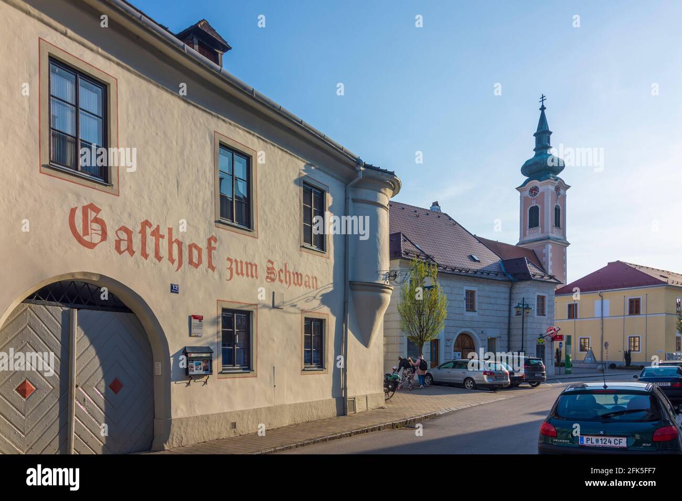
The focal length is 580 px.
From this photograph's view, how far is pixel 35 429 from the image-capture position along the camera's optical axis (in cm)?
846

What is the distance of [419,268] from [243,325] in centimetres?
1530

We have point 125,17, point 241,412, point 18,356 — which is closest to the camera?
point 18,356

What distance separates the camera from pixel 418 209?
3816cm

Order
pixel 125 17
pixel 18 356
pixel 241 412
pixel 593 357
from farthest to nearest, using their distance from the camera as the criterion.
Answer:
pixel 593 357, pixel 241 412, pixel 125 17, pixel 18 356

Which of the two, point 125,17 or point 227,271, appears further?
point 227,271

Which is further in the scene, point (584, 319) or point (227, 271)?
point (584, 319)

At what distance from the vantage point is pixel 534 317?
122 feet

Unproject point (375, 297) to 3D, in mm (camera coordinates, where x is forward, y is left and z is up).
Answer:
(17172, -1027, -1397)

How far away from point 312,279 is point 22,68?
8.64 m

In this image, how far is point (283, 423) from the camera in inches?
533

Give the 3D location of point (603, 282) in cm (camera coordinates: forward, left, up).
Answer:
(5941, -2668, -323)

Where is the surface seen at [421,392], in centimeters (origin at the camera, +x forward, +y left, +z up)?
(2422, -334, -591)

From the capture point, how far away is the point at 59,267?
8719 mm

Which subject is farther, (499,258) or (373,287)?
(499,258)

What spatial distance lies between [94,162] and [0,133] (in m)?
1.69

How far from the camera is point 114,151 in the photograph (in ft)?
32.4

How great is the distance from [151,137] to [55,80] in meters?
2.03

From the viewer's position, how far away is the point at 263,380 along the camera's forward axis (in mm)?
13078

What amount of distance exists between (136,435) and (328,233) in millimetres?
7963

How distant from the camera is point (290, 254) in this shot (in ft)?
47.6

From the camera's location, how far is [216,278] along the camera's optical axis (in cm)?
1197

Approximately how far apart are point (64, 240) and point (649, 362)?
55.4 metres
